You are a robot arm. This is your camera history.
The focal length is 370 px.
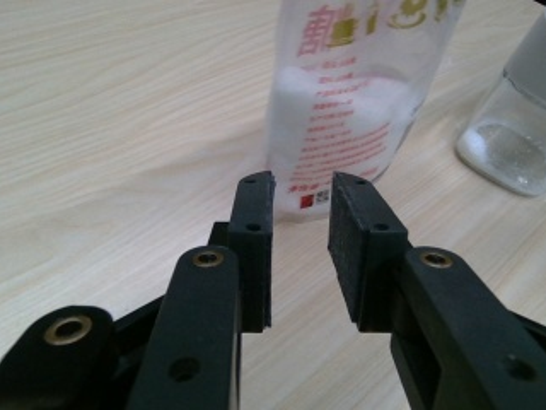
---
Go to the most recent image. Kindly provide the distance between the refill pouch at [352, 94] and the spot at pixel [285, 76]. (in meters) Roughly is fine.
About 0.03 meters
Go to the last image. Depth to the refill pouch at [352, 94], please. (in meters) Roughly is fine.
About 0.14 meters
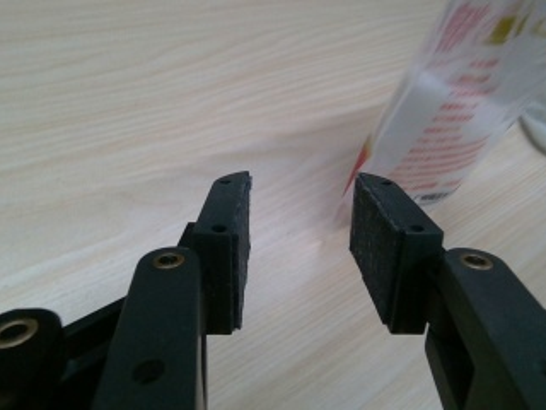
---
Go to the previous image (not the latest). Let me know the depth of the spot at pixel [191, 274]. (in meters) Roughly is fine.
About 0.07 meters
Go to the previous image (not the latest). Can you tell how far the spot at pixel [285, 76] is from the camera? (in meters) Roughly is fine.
About 0.13 meters
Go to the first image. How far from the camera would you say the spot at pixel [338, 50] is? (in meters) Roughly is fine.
About 0.13 meters
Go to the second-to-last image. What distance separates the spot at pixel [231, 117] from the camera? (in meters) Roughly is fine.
About 0.27 meters
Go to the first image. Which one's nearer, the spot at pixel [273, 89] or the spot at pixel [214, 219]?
The spot at pixel [273, 89]
